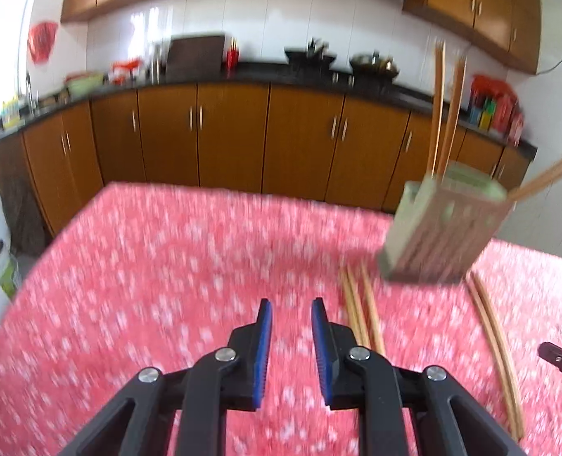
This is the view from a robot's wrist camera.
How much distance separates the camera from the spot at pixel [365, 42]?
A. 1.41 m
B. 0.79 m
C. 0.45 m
A
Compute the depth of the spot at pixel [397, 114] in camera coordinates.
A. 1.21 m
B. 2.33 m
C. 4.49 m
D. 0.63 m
A
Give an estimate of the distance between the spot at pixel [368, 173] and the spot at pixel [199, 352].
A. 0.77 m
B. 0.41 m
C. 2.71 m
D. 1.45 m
D
